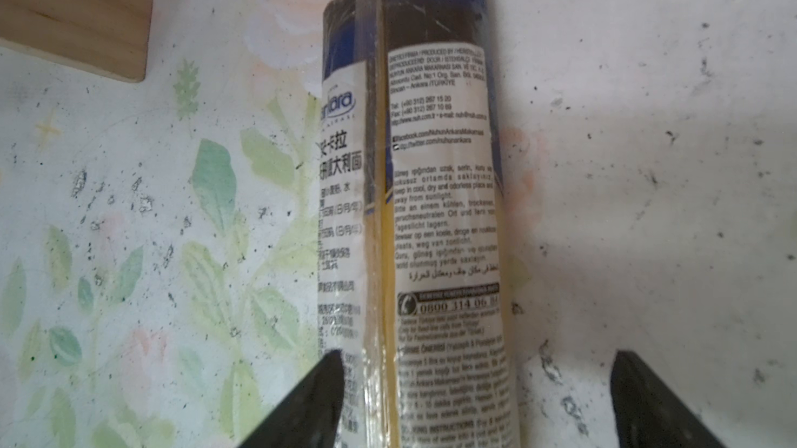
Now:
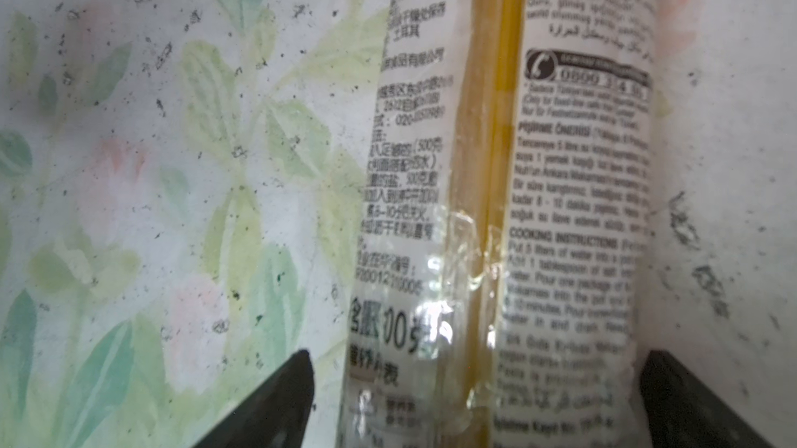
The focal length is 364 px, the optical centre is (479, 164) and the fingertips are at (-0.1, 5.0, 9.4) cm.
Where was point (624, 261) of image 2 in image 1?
[480, 435]
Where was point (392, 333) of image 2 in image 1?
out of view
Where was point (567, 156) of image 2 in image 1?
[431, 369]
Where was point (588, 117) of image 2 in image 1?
[442, 337]
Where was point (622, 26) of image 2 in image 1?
[463, 257]
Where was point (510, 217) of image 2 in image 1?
[400, 419]
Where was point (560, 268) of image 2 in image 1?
out of view
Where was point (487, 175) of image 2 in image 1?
[383, 389]
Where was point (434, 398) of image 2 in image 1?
out of view
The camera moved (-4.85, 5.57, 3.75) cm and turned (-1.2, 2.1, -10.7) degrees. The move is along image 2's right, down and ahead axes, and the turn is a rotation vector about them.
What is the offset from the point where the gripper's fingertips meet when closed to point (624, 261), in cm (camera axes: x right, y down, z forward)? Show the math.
In image 1: (480, 435)
Lens distortion: small
Without the rotation = (480, 435) rotated by (1.2, -2.1, 10.7) degrees = (418, 418)
Parallax in x = 418 - 624 = -206 px
Pixels from centre = 418 - 479 = -61 px
Depth = (focal length * move right - pixels from centre * move ahead) / parallax = (364 * (-4.85) - (-61) * 3.75) / (-206) = (-1765.4 - (-228.75)) / (-206) = -1536.65 / (-206) = 7.5 cm
Right of the camera = (x - centre x) * depth / focal length = (624 - 479) * 7.5 / 364 = 3.0 cm
Down from the camera = (y - centre y) * depth / focal length = (261 - 164) * 7.5 / 364 = 2.0 cm
Offset = (right, down, depth) - fingertips = (3.0, 2.0, 7.5) - (-0.1, 5.0, 9.4) = (3.1, -3.0, -1.9) cm
Is that point where the fingertips would close? no
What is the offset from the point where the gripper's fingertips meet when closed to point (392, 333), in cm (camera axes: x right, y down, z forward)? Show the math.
In image 1: out of view, so can't triangulate
Estimated depth ≈ 8.4 cm
Right of the camera ≈ -2.0 cm
Down from the camera ≈ 3.7 cm
Offset = (right, down, depth) - fingertips = (-2.0, 3.7, 8.4) - (-0.1, 5.0, 9.4) = (-1.9, -1.3, -1.0) cm
Is that point where the fingertips would close? maybe
